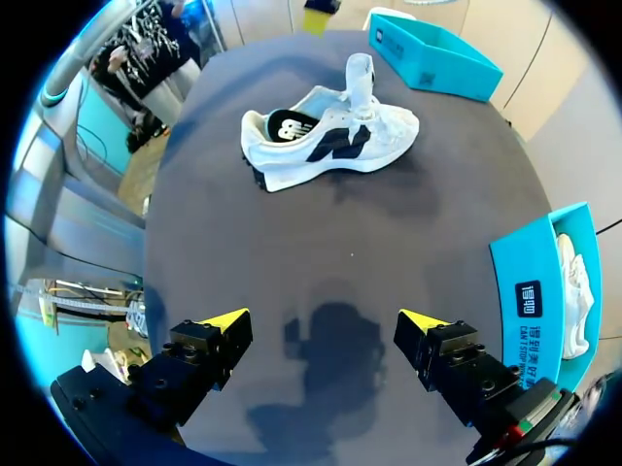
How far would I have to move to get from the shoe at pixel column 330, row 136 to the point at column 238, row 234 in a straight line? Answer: around 19.6 centimeters
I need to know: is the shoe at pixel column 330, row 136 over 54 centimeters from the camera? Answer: no
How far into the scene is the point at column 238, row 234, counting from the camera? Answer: around 29.5 centimeters
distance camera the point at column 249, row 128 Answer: around 21.1 centimeters
